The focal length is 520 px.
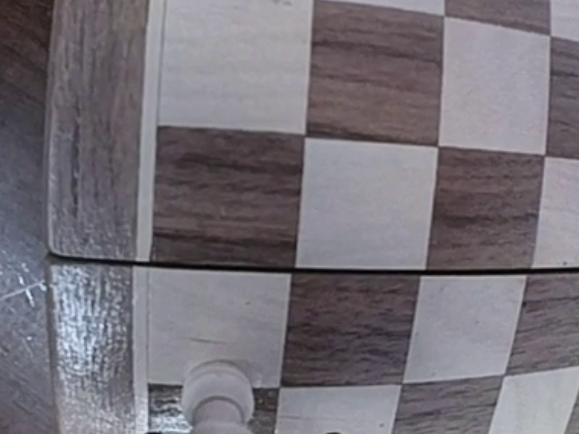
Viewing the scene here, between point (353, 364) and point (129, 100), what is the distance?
0.257ft

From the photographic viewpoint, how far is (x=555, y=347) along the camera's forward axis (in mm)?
130

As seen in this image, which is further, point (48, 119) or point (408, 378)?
point (408, 378)

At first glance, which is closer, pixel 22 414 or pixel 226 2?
pixel 226 2

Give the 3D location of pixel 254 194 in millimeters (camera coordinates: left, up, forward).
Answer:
(7, 5, 108)

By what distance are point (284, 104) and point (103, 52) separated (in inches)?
1.54

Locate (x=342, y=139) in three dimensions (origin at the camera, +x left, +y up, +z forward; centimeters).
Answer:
(-1.1, 1.6, 10.9)

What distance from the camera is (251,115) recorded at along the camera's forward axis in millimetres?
105

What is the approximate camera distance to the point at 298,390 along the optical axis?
0.391 ft

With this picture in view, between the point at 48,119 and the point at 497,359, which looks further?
the point at 497,359

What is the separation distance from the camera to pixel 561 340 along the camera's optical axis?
130 millimetres

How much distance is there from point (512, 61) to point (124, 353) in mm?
112

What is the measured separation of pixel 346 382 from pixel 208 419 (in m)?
0.037

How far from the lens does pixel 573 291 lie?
12.7 cm

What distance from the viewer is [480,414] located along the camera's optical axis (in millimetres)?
130

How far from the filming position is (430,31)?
10.8 cm

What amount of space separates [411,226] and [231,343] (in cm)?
4.8

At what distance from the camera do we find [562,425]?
0.138 meters

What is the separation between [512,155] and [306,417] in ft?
0.262

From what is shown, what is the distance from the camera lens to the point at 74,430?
11.3 cm

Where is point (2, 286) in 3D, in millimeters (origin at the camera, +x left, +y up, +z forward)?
(79, -20, 127)
